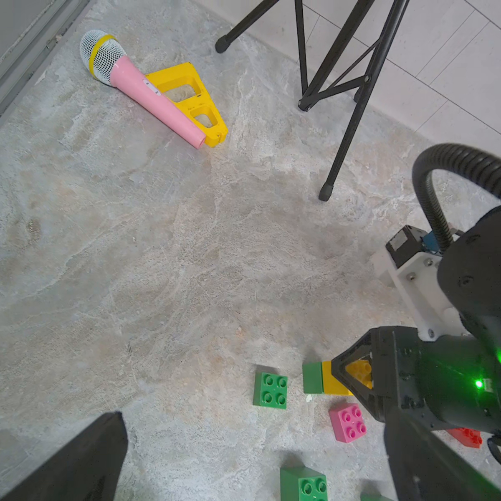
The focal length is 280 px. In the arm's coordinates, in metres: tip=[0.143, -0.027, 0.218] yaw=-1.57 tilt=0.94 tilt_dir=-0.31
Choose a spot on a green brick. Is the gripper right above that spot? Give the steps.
Green brick: pixel (271, 383)
Where the gripper would land: (171, 403)
Offset right in the picture ≈ 0.101 m
Offset up in the picture ≈ 0.017 m
Picture right, in the arm's axes = (cos(yaw), sin(yaw)) = (cos(-1.57), sin(-1.57)) = (0.001, -1.000)
Picture up, in the arm's axes = (-sin(yaw), cos(yaw)) = (1.000, 0.001)
Move = offset right × picture right + offset up × picture up = 0.101 × (0.001, -1.000) + 0.017 × (1.000, 0.001) = (0.017, -0.101) m
Target = tip + move = (0.143, -0.027) + (0.017, -0.101) = (0.160, -0.128) m
Length of the move = √(0.017² + (-0.101)²) = 0.102 m
Lined up (within 0.02 m)? 0.102 ≥ 0.02, so no
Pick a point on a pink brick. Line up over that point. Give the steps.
Pink brick: pixel (346, 416)
Where the gripper would land: (171, 403)
Offset right in the picture ≈ 0.197 m
Offset up in the picture ≈ -0.016 m
Picture right, in the arm's axes = (cos(yaw), sin(yaw)) = (cos(-1.57), sin(-1.57)) = (0.001, -1.000)
Picture up, in the arm's axes = (-sin(yaw), cos(yaw)) = (1.000, 0.001)
Move = offset right × picture right + offset up × picture up = 0.197 × (0.001, -1.000) + (-0.016) × (1.000, 0.001) = (-0.016, -0.197) m
Target = tip + move = (0.143, -0.027) + (-0.016, -0.197) = (0.127, -0.224) m
Length of the move = √((-0.016)² + (-0.197)²) = 0.198 m
Lined up already (within 0.02 m)? 0.198 ≥ 0.02, so no
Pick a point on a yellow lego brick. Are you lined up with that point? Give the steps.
Yellow lego brick: pixel (332, 387)
Where the gripper would land: (171, 403)
Offset right in the picture ≈ 0.158 m
Offset up in the picture ≈ 0.013 m
Picture right, in the arm's axes = (cos(yaw), sin(yaw)) = (cos(-1.57), sin(-1.57)) = (0.001, -1.000)
Picture up, in the arm's axes = (-sin(yaw), cos(yaw)) = (1.000, 0.001)
Move = offset right × picture right + offset up × picture up = 0.158 × (0.001, -1.000) + 0.013 × (1.000, 0.001) = (0.013, -0.158) m
Target = tip + move = (0.143, -0.027) + (0.013, -0.158) = (0.156, -0.185) m
Length of the move = √(0.013² + (-0.158)²) = 0.159 m
Lined up (within 0.02 m)? 0.159 ≥ 0.02, so no
